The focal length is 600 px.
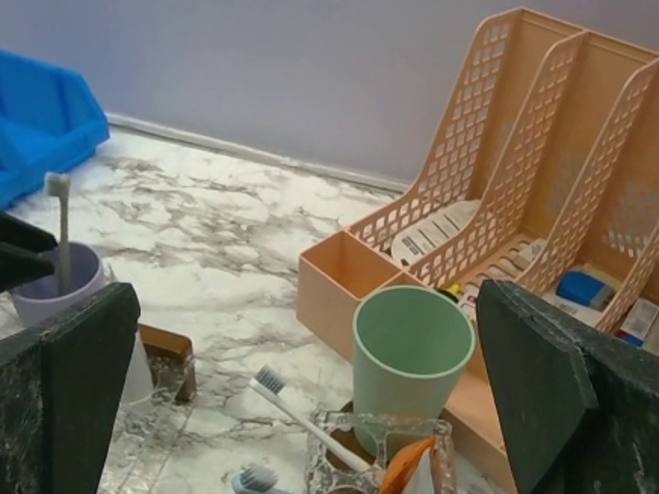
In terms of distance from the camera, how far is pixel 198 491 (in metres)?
0.484

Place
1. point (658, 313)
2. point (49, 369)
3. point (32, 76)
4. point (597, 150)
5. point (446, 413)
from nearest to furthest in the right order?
1. point (49, 369)
2. point (446, 413)
3. point (597, 150)
4. point (658, 313)
5. point (32, 76)

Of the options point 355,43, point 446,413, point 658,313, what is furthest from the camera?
point 355,43

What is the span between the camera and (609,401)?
0.272 ft

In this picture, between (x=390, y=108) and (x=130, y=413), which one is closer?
(x=130, y=413)

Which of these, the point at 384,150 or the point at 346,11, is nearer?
the point at 346,11

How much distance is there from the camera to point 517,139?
616 mm

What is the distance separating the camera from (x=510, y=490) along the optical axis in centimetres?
49.5

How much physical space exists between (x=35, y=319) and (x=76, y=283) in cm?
6.5

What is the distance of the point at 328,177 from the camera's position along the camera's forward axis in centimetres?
84.5

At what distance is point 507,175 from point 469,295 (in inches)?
5.37

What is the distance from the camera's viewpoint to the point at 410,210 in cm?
69.5

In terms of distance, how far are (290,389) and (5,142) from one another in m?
0.451

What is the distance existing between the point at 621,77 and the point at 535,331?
575 millimetres

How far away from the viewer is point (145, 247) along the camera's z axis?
702 millimetres

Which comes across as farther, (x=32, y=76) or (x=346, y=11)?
(x=32, y=76)

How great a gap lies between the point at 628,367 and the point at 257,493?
0.868ft

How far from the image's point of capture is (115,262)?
2.224 feet

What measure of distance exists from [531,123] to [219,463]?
1.477ft

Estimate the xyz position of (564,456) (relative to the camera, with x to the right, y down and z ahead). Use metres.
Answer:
(0.038, 0.034, 0.098)

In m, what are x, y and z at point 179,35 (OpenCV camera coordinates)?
(-0.210, -0.296, 0.817)

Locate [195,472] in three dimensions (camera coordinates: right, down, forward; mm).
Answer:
(-110, 184, 497)

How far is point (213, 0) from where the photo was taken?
2.525 ft
